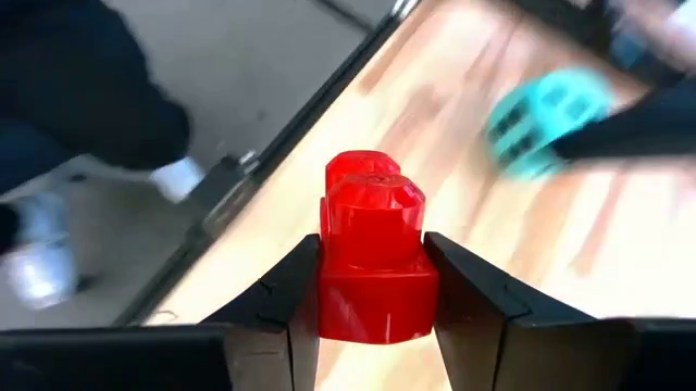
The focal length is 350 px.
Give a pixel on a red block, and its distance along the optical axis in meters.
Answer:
[371,252], 0.087 meters

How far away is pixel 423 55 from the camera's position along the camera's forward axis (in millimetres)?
414

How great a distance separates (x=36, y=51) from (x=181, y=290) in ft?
1.825

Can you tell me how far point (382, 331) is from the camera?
8.6 centimetres

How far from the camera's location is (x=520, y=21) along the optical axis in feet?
1.517

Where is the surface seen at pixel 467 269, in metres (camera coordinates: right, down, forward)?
(0.027, 0.017, 0.079)

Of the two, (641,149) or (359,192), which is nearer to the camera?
(359,192)

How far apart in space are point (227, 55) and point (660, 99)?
1395mm

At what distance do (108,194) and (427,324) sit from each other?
123.6 centimetres

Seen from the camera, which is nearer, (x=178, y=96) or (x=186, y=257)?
(x=186, y=257)

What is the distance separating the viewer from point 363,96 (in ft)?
1.243

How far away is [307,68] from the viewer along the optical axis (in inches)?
53.20

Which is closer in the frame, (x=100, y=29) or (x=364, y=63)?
(x=364, y=63)

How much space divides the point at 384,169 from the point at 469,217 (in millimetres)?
260

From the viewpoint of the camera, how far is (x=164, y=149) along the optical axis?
63.4 centimetres

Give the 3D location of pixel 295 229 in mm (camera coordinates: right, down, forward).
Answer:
(-46, 32, 318)

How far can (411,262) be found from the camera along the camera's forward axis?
9.1 centimetres

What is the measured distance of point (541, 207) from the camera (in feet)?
1.215
